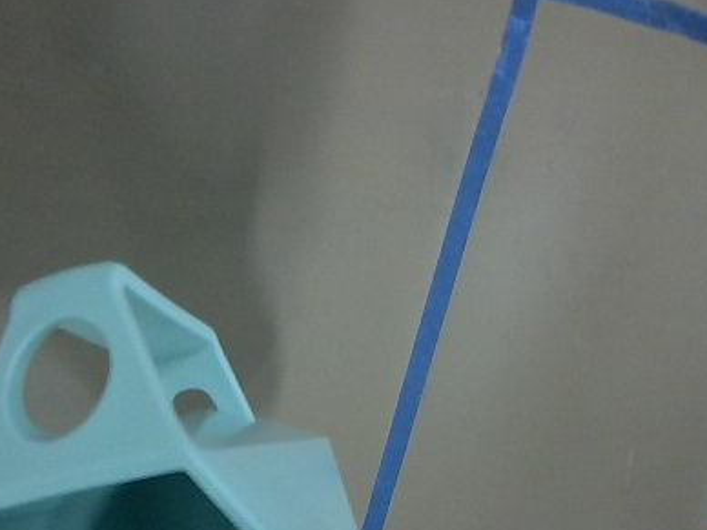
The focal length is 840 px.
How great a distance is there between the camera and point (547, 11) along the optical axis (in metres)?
0.281

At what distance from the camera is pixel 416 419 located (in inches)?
12.49

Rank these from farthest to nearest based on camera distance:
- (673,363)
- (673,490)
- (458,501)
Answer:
(673,490) > (673,363) > (458,501)

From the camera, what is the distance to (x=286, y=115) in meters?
0.247

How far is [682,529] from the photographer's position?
0.439 meters

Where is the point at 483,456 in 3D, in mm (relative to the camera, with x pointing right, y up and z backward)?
(53, -78, -344)

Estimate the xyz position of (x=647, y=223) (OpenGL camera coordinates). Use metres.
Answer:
(0.115, 0.016, -0.342)

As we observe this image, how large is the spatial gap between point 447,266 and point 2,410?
0.610 feet

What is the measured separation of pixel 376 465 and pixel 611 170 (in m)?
0.140

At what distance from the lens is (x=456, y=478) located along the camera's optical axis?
1.116 ft

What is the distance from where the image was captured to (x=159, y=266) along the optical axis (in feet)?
0.797

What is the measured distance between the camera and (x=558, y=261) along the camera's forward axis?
32.5 centimetres

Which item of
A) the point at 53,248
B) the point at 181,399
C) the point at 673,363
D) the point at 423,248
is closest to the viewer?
the point at 53,248

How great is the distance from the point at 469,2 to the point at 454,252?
0.269 feet

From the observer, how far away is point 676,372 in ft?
1.273

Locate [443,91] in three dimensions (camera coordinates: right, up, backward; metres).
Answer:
(0.028, 0.054, -0.271)

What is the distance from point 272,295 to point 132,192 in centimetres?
5.8

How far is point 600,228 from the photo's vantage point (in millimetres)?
329

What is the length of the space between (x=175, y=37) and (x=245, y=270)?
0.236ft

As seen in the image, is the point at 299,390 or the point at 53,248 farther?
the point at 299,390

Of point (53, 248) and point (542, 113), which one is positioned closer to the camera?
point (53, 248)

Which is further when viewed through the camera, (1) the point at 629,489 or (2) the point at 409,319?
(1) the point at 629,489

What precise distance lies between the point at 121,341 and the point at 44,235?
3.90 inches
